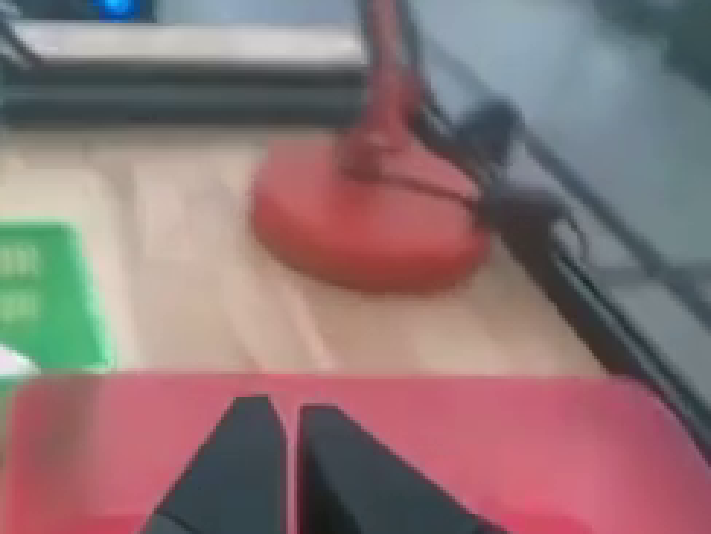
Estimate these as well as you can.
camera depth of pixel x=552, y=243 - 0.58 m
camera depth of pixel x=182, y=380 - 0.34 m
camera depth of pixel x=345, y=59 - 0.78 m
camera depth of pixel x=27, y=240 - 0.43 m
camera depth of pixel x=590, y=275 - 0.56 m
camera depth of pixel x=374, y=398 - 0.37 m
